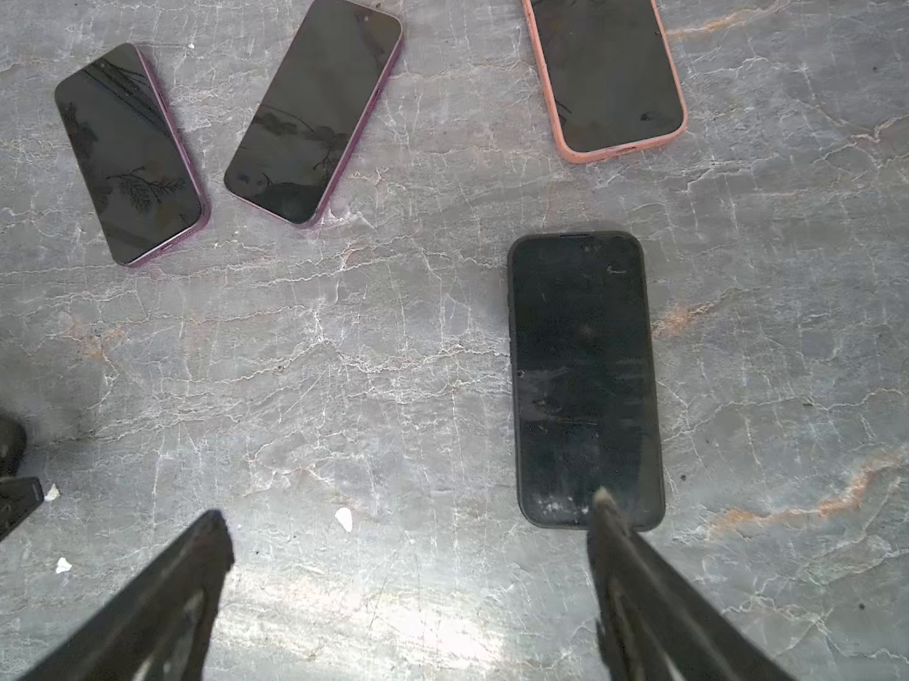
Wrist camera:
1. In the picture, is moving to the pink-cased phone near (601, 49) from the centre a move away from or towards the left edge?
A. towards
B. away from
B
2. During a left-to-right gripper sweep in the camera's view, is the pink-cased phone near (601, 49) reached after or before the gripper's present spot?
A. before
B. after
B
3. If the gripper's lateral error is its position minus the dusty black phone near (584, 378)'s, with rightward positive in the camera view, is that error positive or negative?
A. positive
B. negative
B
